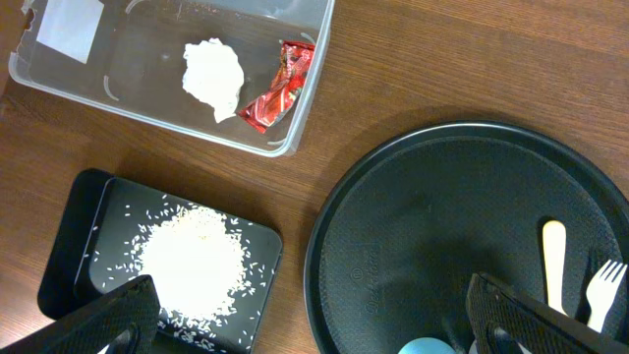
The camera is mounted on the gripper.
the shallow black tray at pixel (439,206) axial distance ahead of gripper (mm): 249
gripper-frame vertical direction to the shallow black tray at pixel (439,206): down
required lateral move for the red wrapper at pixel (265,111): left
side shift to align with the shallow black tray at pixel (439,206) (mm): right by 145
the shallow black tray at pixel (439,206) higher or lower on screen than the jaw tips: higher
